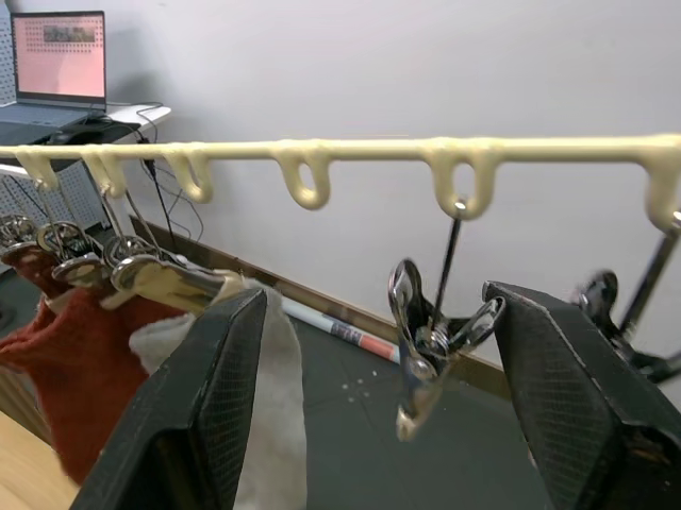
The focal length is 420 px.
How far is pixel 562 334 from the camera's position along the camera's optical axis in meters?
0.07

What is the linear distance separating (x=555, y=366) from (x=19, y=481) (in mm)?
392

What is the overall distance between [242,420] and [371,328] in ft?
3.68

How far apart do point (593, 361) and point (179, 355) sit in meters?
0.07

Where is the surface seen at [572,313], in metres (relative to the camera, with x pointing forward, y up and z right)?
(0.077, -0.012, 0.043)

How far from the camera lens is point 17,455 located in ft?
1.05

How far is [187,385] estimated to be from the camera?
0.07 m

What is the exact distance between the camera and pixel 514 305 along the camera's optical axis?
91mm

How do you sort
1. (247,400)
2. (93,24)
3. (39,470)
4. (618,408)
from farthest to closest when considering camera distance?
(93,24) → (39,470) → (247,400) → (618,408)

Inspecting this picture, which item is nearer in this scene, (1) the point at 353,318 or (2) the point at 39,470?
(2) the point at 39,470

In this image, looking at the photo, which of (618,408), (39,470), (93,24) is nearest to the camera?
(618,408)

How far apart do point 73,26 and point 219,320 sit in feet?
4.23

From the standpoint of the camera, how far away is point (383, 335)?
3.820ft

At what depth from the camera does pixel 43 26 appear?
1.06 m

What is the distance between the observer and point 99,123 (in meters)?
0.99

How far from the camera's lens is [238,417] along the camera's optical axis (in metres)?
0.08

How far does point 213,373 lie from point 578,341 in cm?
6.2

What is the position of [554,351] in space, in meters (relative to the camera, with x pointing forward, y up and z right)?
(0.073, -0.018, 0.038)

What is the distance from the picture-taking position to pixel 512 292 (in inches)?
3.69

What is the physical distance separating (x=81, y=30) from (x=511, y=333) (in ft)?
4.25

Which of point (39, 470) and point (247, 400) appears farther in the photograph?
point (39, 470)

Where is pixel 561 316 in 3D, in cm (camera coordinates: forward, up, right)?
(7.7, -1.2, 4.1)

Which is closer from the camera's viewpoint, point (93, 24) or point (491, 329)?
point (491, 329)
